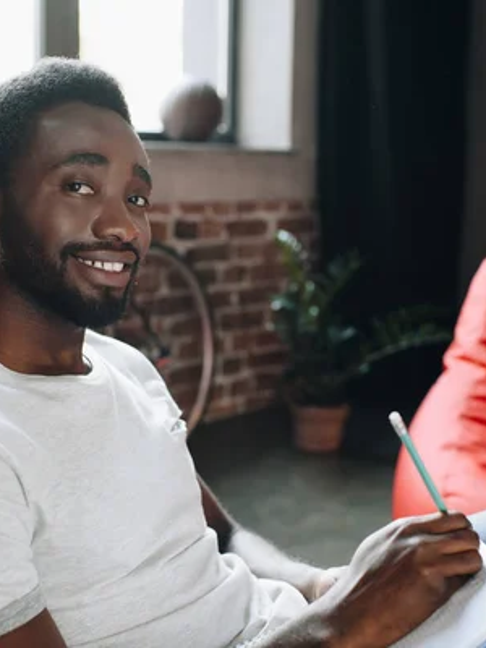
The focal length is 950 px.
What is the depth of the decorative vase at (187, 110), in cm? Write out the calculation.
Endpoints: (160, 110), (223, 110)
Actual size ≈ 22.2 cm
Apparent size = 223 - 160 = 63 px
Depth = focal length × actual size / apparent size = 950 × 22.2 / 63 = 334.8 cm
